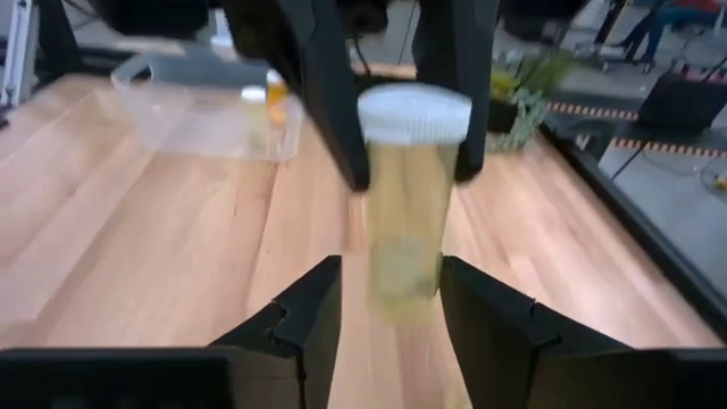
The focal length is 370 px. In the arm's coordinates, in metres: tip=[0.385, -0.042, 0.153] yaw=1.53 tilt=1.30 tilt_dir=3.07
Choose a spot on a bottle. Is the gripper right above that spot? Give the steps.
Bottle: pixel (410, 205)
Where the gripper would land: (396, 269)
Error right in the picture ≈ -0.001 m
Error up in the picture ≈ -0.002 m
Picture right, in the arm's axes = (cos(yaw), sin(yaw)) = (cos(1.53), sin(1.53)) = (0.041, 0.999)
Picture up, in the arm's axes = (-sin(yaw), cos(yaw)) = (-0.999, 0.041)
Move = error right × picture right + error up × picture up = -0.001 × (0.041, 0.999) + (-0.002) × (-0.999, 0.041) = (0.002, -0.001) m
New position = tip + move = (0.385, -0.042) + (0.002, -0.001) = (0.387, -0.043) m
Length of the move = √(0.002² + (-0.001)²) = 0.002 m
Lined up (within 0.02 m)? 0.002 < 0.02, so yes
